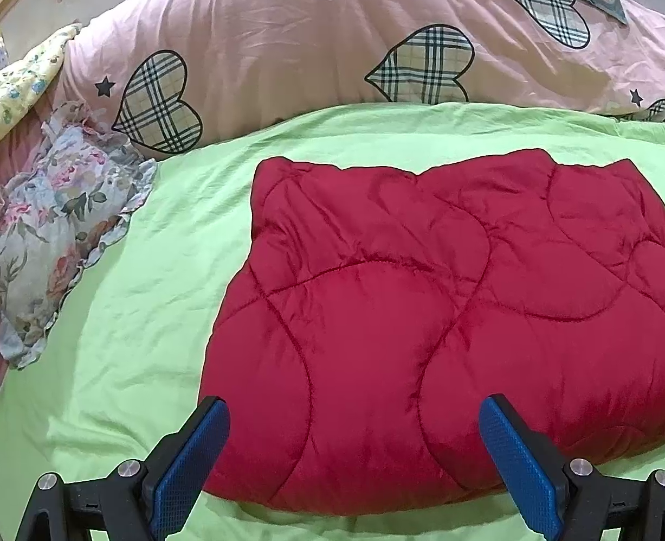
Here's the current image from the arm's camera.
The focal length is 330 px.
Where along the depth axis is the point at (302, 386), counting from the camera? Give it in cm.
roughly 19.9 cm
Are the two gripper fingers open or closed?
Open, wide apart
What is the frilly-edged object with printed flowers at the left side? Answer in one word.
Pillow
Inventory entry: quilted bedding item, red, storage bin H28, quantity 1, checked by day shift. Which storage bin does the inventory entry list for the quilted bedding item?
The entry lists storage bin H28.
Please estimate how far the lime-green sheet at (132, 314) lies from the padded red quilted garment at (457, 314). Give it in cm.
roughly 41.1 cm
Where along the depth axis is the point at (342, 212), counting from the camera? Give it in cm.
roughly 28.3 cm
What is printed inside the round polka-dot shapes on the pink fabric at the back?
The shapes on the pink fabric are hearts with a plaid pattern, not polka-dot circles.
